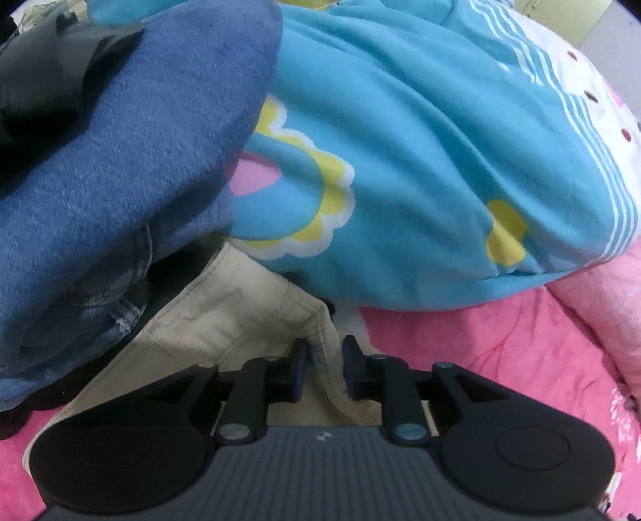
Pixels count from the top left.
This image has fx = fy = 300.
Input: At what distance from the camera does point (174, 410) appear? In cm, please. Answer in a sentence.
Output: Point (174, 410) sits 6.8 cm from the camera.
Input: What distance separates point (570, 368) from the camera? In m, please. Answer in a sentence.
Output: From the lens, point (570, 368) is about 0.272 m away.
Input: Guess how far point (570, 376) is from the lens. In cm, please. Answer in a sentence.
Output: From the viewpoint of this photo, point (570, 376) is 26.6 cm away.
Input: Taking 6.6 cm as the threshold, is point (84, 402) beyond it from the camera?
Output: yes
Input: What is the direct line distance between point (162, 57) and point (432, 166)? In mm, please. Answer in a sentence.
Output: Point (162, 57) and point (432, 166) are 139 mm apart.
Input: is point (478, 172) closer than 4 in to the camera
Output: no
